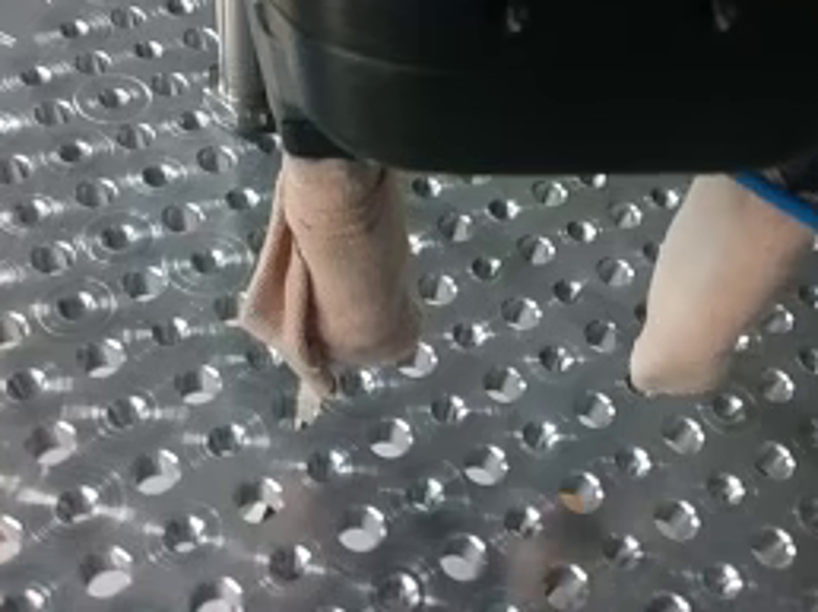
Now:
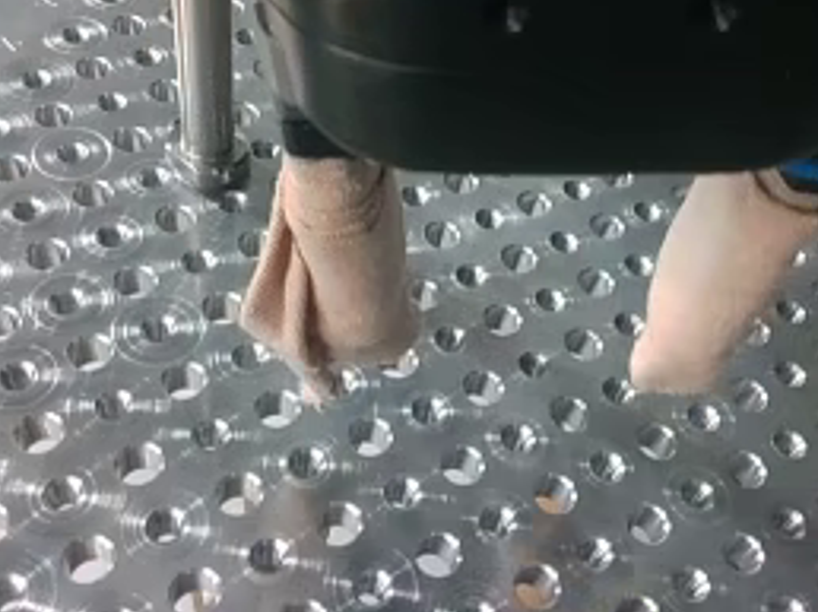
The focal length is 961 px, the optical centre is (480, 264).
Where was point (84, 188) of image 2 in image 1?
[127, 131]
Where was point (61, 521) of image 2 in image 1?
[128, 439]
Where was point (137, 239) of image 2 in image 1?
[181, 178]
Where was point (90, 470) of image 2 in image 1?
[152, 392]
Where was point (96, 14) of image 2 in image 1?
out of view
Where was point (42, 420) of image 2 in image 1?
[103, 347]
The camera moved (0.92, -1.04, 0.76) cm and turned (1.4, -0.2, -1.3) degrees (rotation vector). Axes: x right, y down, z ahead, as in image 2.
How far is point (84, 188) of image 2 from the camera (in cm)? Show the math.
In image 1: (127, 131)
Lens distortion: small
Without the rotation = (127, 131) rotated by (-1.4, 0.2, 1.3) degrees = (135, 147)
Parallax in x = 135 - 84 = 51 px
Pixels from centre = 135 - 480 = -345 px
Depth = (focal length * move right - pixels from centre * move ahead) / parallax = (961 * 0.92 - (-345) * 0.76) / 51 = (884.12 - (-262.2)) / 51 = 1146.32 / 51 = 22.5 cm
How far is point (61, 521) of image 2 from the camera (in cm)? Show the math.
In image 1: (128, 439)
Lens distortion: small
Without the rotation = (128, 439) rotated by (-1.4, 0.2, 1.3) degrees = (126, 455)
Parallax in y = 455 - 521 = -66 px
Pixels from centre = 455 - 264 = 191 px
Depth = (focal length * move down - pixels from centre * move ahead) / parallax = (961 * (-1.04) - 191 * 0.76) / (-66) = (-999.44 - 145.16) / (-66) = -1144.6 / (-66) = 17.3 cm
